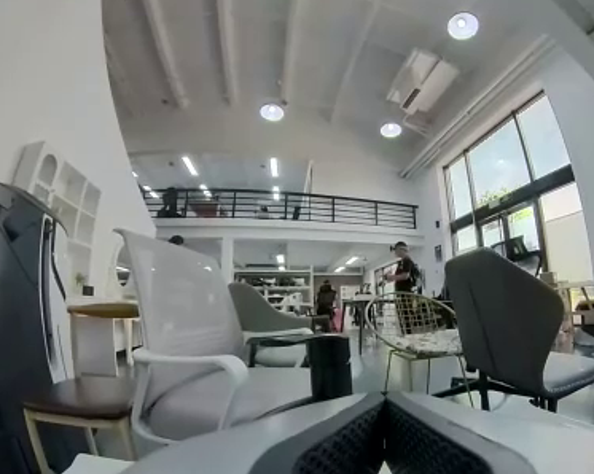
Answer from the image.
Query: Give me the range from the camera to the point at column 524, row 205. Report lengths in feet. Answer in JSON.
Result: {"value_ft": 9.7}
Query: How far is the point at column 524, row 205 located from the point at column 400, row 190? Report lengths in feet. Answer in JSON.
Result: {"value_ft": 10.6}
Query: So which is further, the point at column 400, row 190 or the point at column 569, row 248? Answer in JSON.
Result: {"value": "point at column 400, row 190"}
